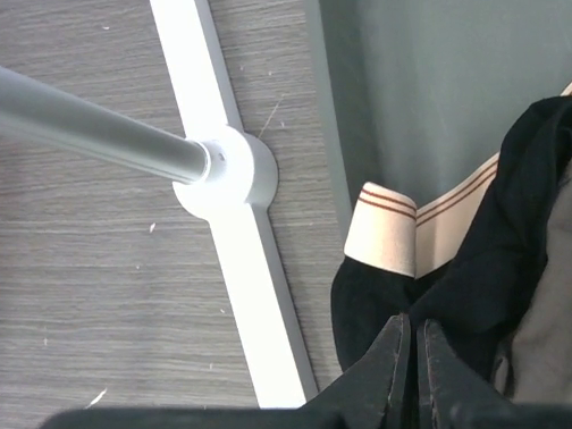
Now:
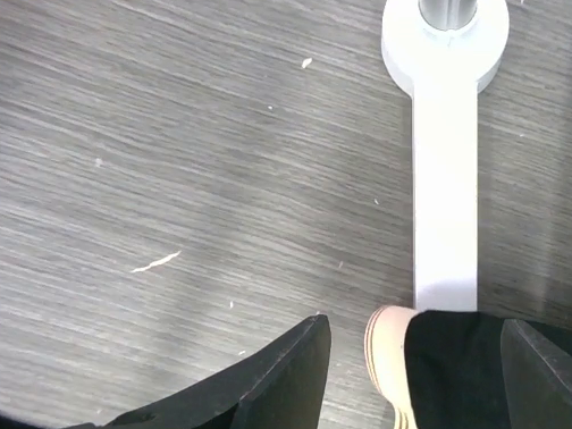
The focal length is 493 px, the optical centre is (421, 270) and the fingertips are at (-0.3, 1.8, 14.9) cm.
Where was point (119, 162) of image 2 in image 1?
[57, 337]
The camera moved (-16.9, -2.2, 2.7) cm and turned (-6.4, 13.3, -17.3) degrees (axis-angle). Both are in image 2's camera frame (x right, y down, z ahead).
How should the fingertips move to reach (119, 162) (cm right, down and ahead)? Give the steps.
Same point in image 1: (57, 337)
Lens distortion: small
Corrected for the turn = (57, 337) rotated by (6.4, -13.3, 17.3) degrees = (-158, 133)
Parallax in x = -158 - 119 = -277 px
Pixels from centre = -158 - 421 = -579 px
Depth = (focal length · move right - pixels from centre · move ahead) / parallax = (493 · (-16.9) - (-579) · 2.7) / (-277) = (-8331.7 - (-1563.3)) / (-277) = -6768.4 / (-277) = 24.4 cm
Right of the camera ≈ -15.1 cm
Down from the camera ≈ -5.4 cm
Offset = (right, down, depth) - fingertips = (-15.1, -5.4, 24.4) - (-0.3, 1.8, 14.9) = (-14.8, -7.2, 9.5) cm
Would closing now pinch that exact spot? no
